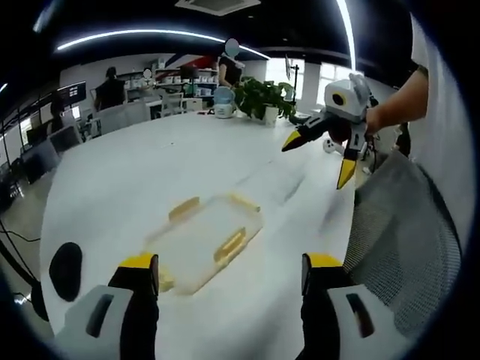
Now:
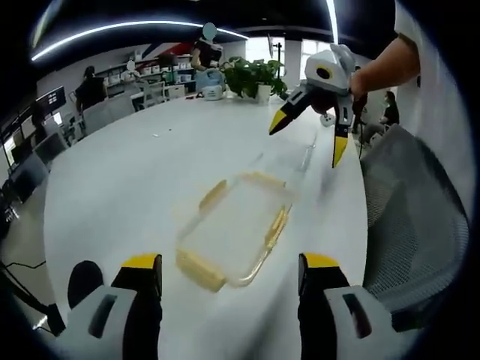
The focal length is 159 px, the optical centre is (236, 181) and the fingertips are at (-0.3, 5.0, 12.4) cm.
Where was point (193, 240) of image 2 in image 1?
[160, 245]
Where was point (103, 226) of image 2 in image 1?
[96, 217]
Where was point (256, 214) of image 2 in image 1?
[220, 233]
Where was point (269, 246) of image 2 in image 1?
[219, 264]
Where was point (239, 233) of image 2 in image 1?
[199, 247]
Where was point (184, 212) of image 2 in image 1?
[159, 220]
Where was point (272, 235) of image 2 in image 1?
[223, 254]
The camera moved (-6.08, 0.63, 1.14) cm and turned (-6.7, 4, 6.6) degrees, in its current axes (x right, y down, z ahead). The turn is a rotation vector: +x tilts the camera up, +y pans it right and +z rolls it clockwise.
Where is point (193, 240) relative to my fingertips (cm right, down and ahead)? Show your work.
In image 1: (160, 245)
Lens distortion: too large to triangulate
Estimated depth ≈ 19.1 cm
Right of the camera ≈ -5.6 cm
Down from the camera ≈ 7.6 cm
Offset = (right, down, depth) − fingertips = (-5.6, 7.6, 19.1) − (-0.3, 5.0, 12.4) = (-5.3, 2.6, 6.7) cm
If I closed now, would that point be between the fingertips? no
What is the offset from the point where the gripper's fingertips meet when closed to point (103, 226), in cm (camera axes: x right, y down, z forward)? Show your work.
In image 1: (96, 217)
Lens distortion: too large to triangulate
Estimated depth ≈ 19.0 cm
Right of the camera ≈ -22.5 cm
Down from the camera ≈ 7.5 cm
Offset = (right, down, depth) − fingertips = (-22.5, 7.5, 19.0) − (-0.3, 5.0, 12.4) = (-22.2, 2.5, 6.6) cm
If I closed now, would that point be between the fingertips? no
